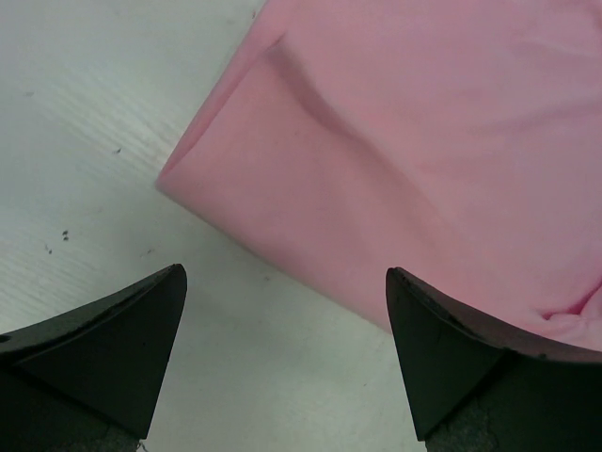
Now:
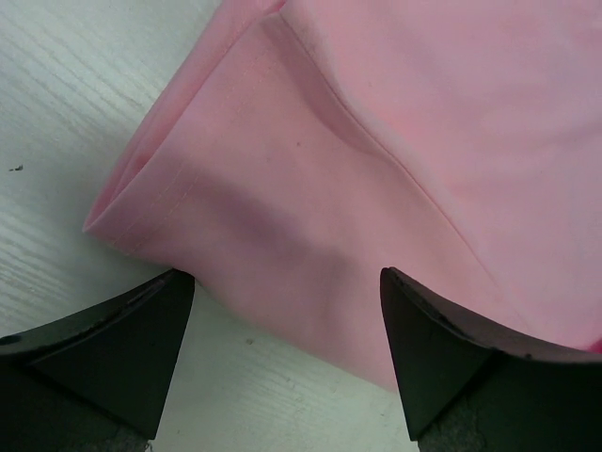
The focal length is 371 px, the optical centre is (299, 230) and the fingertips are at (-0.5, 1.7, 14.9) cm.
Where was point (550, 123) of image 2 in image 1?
[503, 115]
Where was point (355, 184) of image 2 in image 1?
[342, 164]
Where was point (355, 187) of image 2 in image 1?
[341, 167]
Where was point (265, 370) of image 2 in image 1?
[280, 302]
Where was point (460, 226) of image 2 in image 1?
[434, 200]
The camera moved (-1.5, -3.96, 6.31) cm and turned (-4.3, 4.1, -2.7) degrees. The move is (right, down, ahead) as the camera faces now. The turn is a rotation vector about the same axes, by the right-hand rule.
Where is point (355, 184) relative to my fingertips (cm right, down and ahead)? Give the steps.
In image 1: (342, 164)
Lens distortion: small
With the camera's turn undone = (342, 164) rotated by (4.3, -4.1, 2.7) degrees = (319, 137)
Shift in y = 137 - 184 = -47 px
Pixels from centre = 137 - 230 = -93 px
Depth = (focal length * move down - pixels from centre * move ahead) / shift = (371 * (-3.96) - (-93) * 6.31) / (-47) = (-1469.16 - (-586.83)) / (-47) = -882.33 / (-47) = 18.8 cm
Right of the camera = (x - centre x) * depth / focal length = (355 - 299) * 18.8 / 371 = 2.8 cm
Down from the camera = (y - centre y) * depth / focal length = (184 - 230) * 18.8 / 371 = -2.3 cm
Offset = (right, down, depth) - fingertips = (2.8, -2.3, 18.8) - (-0.5, 1.7, 14.9) = (3.3, -4.0, 3.9) cm
Would the fingertips close on that exact spot? no
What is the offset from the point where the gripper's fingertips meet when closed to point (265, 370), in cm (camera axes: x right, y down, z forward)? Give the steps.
In image 1: (280, 302)
Lens distortion: small
With the camera's turn undone = (280, 302) rotated by (4.3, -4.1, 2.7) degrees = (251, 272)
Shift in y = 272 - 370 = -98 px
Pixels from centre = 272 - 230 = 42 px
Depth = (focal length * move down - pixels from centre * move ahead) / shift = (371 * (-3.96) - 42 * 6.31) / (-98) = (-1469.16 - 265.02) / (-98) = -1734.18 / (-98) = 17.7 cm
Right of the camera = (x - centre x) * depth / focal length = (265 - 299) * 17.7 / 371 = -1.6 cm
Down from the camera = (y - centre y) * depth / focal length = (370 - 230) * 17.7 / 371 = 6.7 cm
Offset = (right, down, depth) - fingertips = (-1.6, 6.7, 17.7) - (-0.5, 1.7, 14.9) = (-1.1, 5.0, 2.8) cm
Would the fingertips close on that exact spot? no
